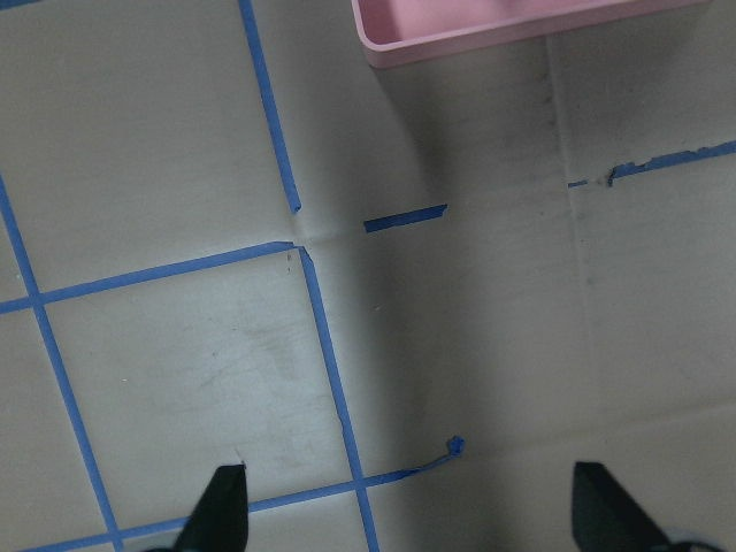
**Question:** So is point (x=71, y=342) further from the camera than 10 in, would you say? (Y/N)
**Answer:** Y.

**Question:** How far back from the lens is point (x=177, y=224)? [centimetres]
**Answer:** About 45.8 cm.

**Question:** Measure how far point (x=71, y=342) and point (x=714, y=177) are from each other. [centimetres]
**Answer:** About 58.7 cm.

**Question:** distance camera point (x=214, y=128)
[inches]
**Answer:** About 17.5 in.

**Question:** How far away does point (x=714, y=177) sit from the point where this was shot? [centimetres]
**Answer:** About 46.9 cm.

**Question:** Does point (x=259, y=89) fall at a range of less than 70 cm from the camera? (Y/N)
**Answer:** Y.

